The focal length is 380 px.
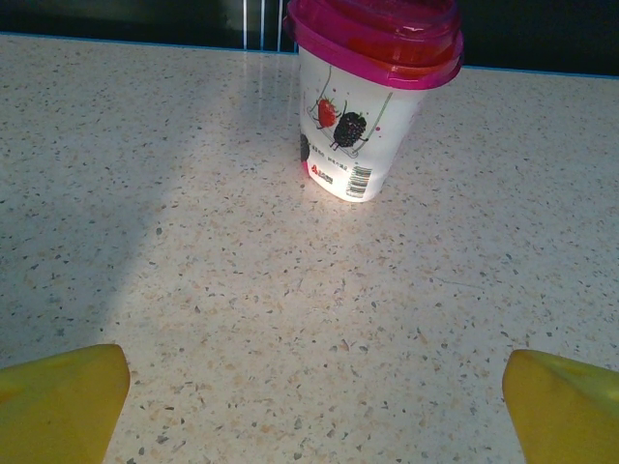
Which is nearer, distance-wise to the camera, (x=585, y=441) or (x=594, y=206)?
(x=585, y=441)

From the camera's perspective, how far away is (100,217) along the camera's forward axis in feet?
0.71

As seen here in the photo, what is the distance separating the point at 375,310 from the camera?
197 mm

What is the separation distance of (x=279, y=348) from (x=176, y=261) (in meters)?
0.07

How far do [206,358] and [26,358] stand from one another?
0.08m

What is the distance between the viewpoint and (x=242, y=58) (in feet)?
1.23

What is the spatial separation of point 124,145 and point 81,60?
0.462 feet

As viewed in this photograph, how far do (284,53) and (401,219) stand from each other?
27.8cm

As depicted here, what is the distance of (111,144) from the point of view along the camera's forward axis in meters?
0.26

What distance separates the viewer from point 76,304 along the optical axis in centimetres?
18.0

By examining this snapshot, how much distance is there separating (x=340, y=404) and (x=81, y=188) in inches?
7.78

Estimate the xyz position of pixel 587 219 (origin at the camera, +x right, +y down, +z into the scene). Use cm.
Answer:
(19.9, -0.8, 26.7)

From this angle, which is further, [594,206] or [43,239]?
[594,206]

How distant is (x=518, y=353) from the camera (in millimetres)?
88

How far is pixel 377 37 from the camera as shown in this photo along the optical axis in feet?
0.55

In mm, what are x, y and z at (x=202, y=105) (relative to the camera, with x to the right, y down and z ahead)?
(-88, -103, 308)

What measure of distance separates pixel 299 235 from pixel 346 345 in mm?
73

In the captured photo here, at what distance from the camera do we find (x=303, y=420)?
0.516ft

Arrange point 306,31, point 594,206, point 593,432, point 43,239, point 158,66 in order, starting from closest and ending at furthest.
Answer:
point 593,432, point 306,31, point 43,239, point 594,206, point 158,66

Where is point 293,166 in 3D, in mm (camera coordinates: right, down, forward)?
(-11, -46, 268)

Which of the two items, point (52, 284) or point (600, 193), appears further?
point (600, 193)

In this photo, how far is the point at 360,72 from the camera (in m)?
0.17

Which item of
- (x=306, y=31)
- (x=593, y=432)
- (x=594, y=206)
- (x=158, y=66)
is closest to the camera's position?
(x=593, y=432)
